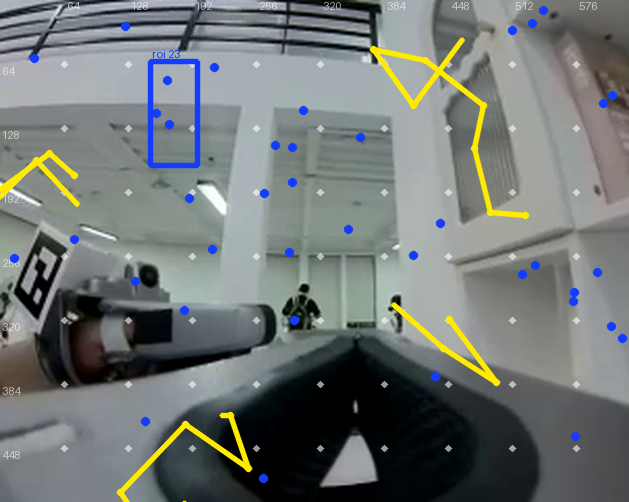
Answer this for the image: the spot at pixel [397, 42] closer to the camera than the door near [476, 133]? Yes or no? no
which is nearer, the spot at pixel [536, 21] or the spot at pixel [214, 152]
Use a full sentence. Between the spot at pixel [536, 21] and the spot at pixel [214, 152], the one that comes first in depth is the spot at pixel [536, 21].
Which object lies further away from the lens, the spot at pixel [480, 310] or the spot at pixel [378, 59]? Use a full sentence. Of the spot at pixel [480, 310] and the spot at pixel [378, 59], the one farther from the camera is the spot at pixel [378, 59].
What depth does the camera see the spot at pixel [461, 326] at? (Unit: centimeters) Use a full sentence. Looking through the camera, the spot at pixel [461, 326] is about 54.6 centimetres away.
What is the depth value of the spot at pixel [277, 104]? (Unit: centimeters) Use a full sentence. The spot at pixel [277, 104] is at a depth of 184.2 centimetres.
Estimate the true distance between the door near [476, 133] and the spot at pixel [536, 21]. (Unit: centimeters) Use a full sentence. As the crow flies, the door near [476, 133] to the spot at pixel [536, 21] is 21.1 centimetres.
